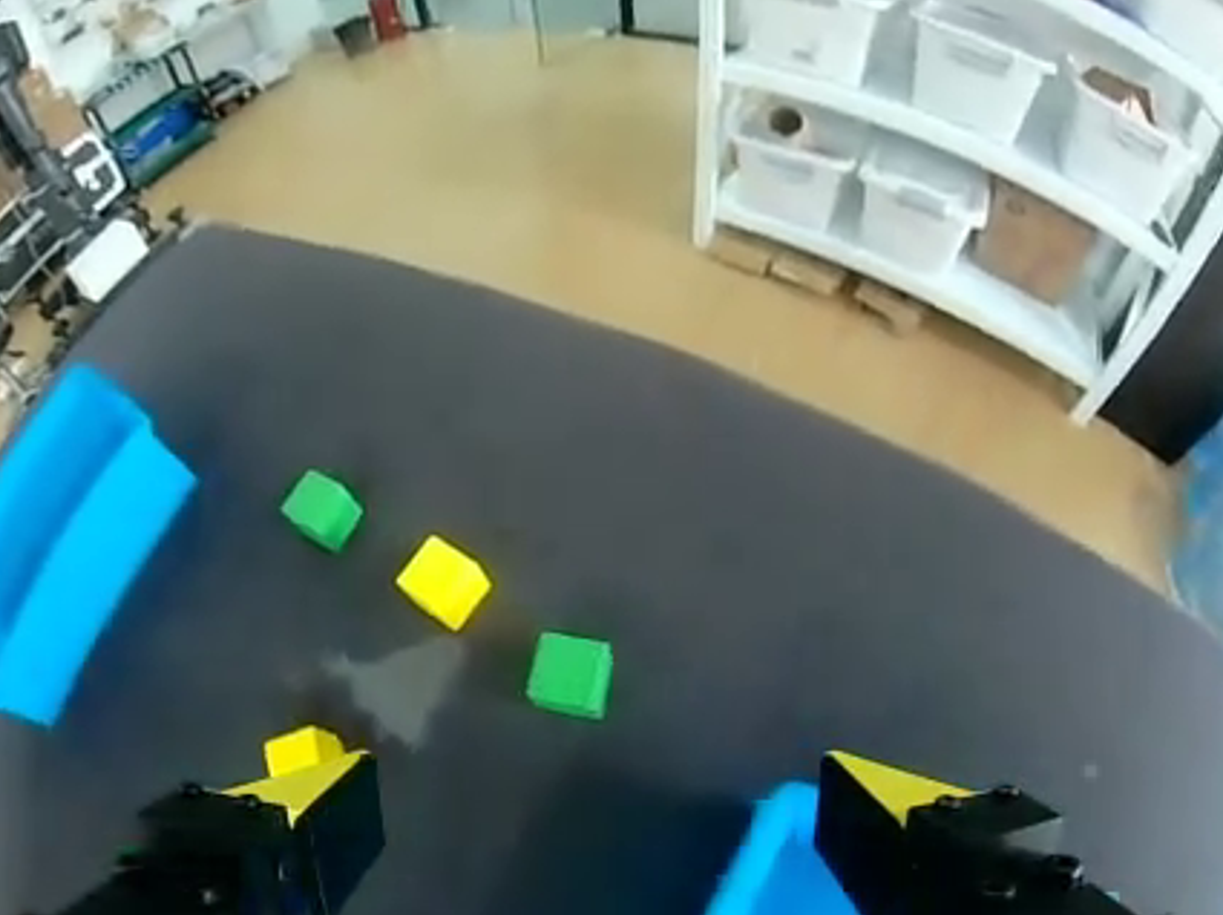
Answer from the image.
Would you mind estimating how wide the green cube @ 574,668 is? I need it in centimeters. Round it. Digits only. 3
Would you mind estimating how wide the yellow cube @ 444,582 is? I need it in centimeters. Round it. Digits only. 4
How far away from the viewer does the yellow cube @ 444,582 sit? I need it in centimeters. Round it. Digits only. 28
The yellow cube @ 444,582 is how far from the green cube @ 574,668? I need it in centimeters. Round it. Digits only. 7
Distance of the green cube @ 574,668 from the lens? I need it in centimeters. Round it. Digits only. 26
